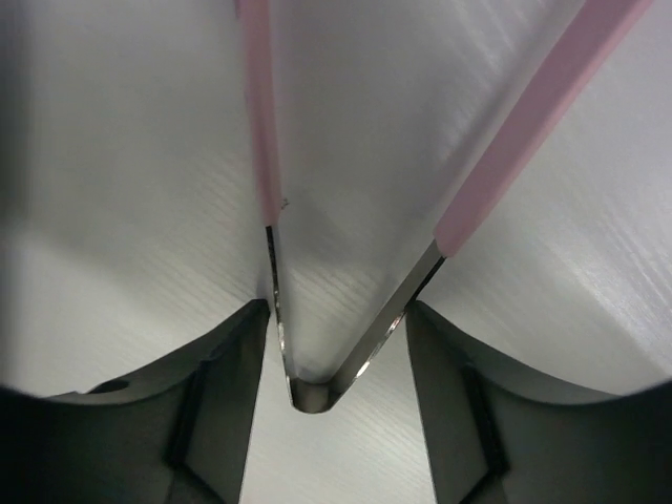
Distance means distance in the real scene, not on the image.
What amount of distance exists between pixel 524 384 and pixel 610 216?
0.09 m

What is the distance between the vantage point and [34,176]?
0.411 ft

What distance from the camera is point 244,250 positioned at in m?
0.14

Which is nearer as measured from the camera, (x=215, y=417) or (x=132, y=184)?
(x=215, y=417)

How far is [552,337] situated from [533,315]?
0.01 metres

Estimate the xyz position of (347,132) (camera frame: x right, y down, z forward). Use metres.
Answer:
(0.002, -0.036, 0.118)

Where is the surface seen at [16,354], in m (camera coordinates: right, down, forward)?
(-0.129, 0.039, 0.162)

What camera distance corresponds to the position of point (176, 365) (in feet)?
0.29

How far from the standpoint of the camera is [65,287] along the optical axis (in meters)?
0.15

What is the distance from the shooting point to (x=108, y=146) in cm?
12.1

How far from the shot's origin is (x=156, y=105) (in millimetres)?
115

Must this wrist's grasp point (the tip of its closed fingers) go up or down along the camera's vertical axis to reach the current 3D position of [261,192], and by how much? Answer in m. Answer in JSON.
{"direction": "up", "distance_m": 0.039}

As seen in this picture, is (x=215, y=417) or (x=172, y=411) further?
(x=215, y=417)

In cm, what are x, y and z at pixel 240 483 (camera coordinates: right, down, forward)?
(-2.8, 6.3, 11.4)

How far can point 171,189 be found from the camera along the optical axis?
12.7 cm

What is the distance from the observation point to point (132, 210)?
131 mm

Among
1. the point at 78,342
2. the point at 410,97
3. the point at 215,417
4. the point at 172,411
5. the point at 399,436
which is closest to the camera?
the point at 172,411

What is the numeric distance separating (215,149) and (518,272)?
0.11 meters

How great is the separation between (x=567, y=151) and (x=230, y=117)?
0.10 metres

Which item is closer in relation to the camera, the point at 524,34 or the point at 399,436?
the point at 524,34

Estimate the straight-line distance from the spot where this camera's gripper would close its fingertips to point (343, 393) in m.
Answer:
0.04

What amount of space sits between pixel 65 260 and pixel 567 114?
0.545ft

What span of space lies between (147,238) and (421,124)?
9.5 cm

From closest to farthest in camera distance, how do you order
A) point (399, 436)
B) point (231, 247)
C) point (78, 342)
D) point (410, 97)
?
point (410, 97)
point (231, 247)
point (78, 342)
point (399, 436)

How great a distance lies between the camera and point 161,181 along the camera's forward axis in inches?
4.96

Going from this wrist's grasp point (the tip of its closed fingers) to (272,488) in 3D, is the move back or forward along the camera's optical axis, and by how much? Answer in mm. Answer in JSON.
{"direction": "forward", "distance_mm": 57}

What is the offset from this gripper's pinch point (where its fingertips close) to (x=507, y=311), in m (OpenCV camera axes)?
(0.063, 0.001, 0.000)
